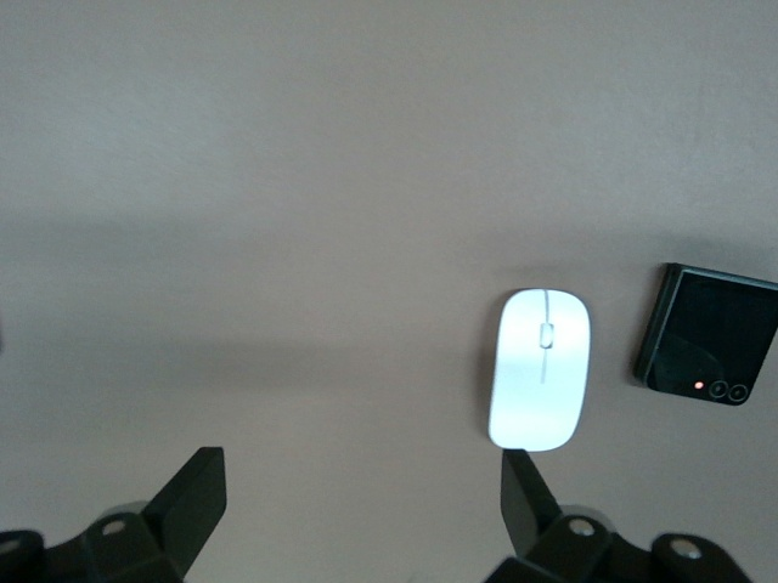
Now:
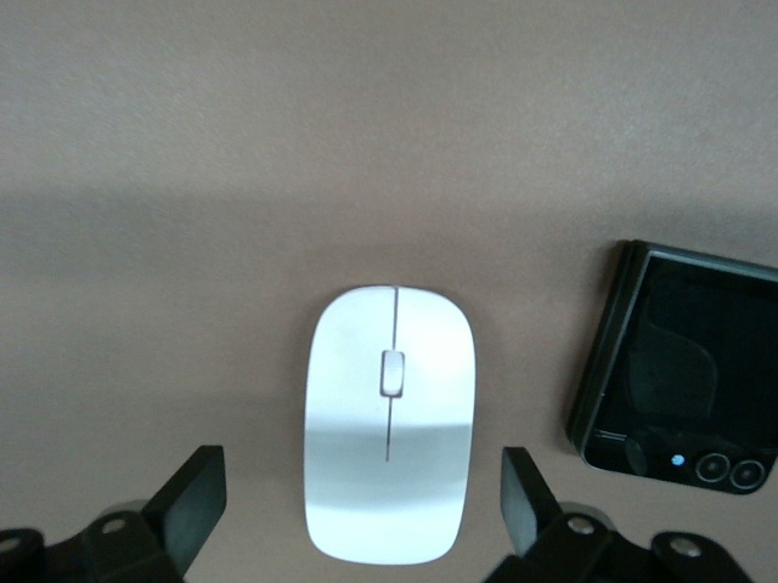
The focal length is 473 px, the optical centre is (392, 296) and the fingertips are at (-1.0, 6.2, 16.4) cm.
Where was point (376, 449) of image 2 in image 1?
[536, 376]
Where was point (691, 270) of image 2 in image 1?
[706, 280]
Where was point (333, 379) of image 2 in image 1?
[514, 337]
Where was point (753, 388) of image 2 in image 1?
[740, 344]
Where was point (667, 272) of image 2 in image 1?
[693, 281]
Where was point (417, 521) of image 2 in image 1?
[554, 419]
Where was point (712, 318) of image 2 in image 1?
[718, 306]
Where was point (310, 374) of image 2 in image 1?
[500, 334]
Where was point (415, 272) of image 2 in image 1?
[552, 281]
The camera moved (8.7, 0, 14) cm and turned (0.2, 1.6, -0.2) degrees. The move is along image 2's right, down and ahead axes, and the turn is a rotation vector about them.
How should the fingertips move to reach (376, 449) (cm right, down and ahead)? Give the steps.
Same point in image 1: (536, 376)
Lens distortion: small
Corrected for the turn = (536, 376) rotated by (-0.2, -1.6, 0.2) degrees = (521, 378)
Shift in x = 521 - 376 = 145 px
Pixels from centre = 521 - 392 = 129 px
Depth = (focal length * move right - pixels from centre * move ahead) / shift = (473 * 8.7 - 129 * 14) / 145 = (4115.1 - 1806) / 145 = 2309.1 / 145 = 15.9 cm
Right of the camera = (x - centre x) * depth / focal length = (376 - 392) * 15.9 / 473 = -0.5 cm
Down from the camera = (y - centre y) * depth / focal length = (449 - 296) * 15.9 / 473 = 5.1 cm
Offset = (right, down, depth) - fingertips = (-0.5, 5.1, 15.9) - (-1.0, 6.2, 16.4) = (0.5, -1.1, -0.5) cm
Between the fingers? maybe
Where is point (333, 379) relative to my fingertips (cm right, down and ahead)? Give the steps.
Same point in image 1: (514, 337)
Lens distortion: small
Corrected for the turn = (514, 337) rotated by (-0.2, -1.6, 0.2) degrees = (500, 339)
Shift in x = 500 - 333 = 167 px
Pixels from centre = 500 - 392 = 108 px
Depth = (focal length * move right - pixels from centre * move ahead) / shift = (473 * 8.7 - 108 * 14) / 167 = (4115.1 - 1512) / 167 = 2603.1 / 167 = 15.6 cm
Right of the camera = (x - centre x) * depth / focal length = (333 - 392) * 15.6 / 473 = -1.9 cm
Down from the camera = (y - centre y) * depth / focal length = (379 - 296) * 15.6 / 473 = 2.7 cm
Offset = (right, down, depth) - fingertips = (-1.9, 2.7, 15.6) - (-1.0, 6.2, 16.4) = (-0.9, -3.5, -0.8) cm
Between the fingers? no
